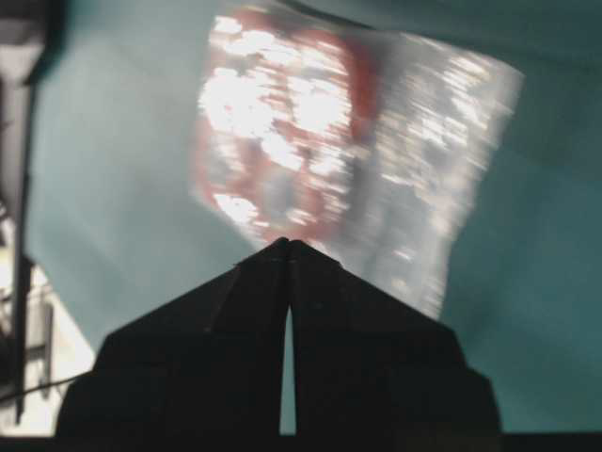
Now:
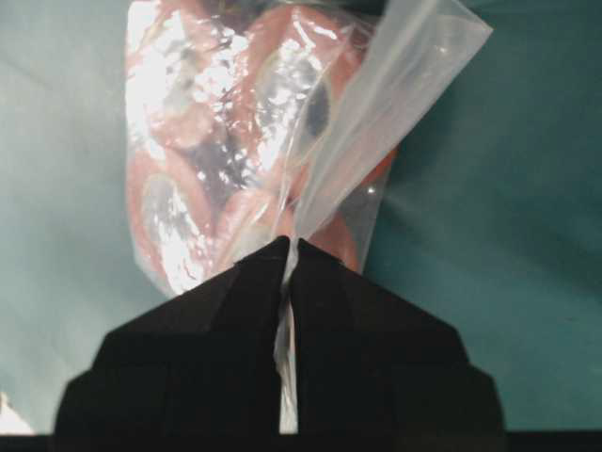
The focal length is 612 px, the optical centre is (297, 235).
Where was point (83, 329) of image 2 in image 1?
[145, 254]
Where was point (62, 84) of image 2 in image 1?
[156, 70]
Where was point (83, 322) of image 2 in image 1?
[146, 249]
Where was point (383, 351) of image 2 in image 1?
on the gripper
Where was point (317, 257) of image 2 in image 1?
on the gripper
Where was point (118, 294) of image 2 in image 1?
[176, 224]
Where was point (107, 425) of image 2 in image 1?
on the gripper
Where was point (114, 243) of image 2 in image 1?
[178, 186]
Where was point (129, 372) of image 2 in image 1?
on the gripper
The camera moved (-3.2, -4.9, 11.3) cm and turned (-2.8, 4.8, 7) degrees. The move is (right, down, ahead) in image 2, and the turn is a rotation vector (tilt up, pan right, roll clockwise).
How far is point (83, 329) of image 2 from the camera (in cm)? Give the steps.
Same point in image 1: (145, 254)
Lens distortion: small
With the camera's turn undone = (145, 254) rotated by (2.8, -4.8, -7) degrees = (91, 246)
Parallax in y = 246 - 329 = -83 px
Pixels from centre = 246 - 235 = 11 px
Depth = (focal length * move down - pixels from centre * move ahead) / parallax = (612 * (-4.9) - 11 * 11.3) / (-83) = (-2998.8 - 124.3) / (-83) = -3123.1 / (-83) = 37.6 cm
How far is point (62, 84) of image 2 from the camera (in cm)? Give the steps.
Same point in image 1: (156, 70)
Lens distortion: small
With the camera's turn undone = (156, 70) rotated by (2.8, -4.8, -7) degrees = (77, 55)
Parallax in y = 55 - 84 = -29 px
Pixels from centre = 55 - 235 = -180 px
Depth = (focal length * move down - pixels from centre * move ahead) / parallax = (612 * (-4.9) - (-180) * 11.3) / (-29) = (-2998.8 - (-2034)) / (-29) = -964.8 / (-29) = 33.3 cm
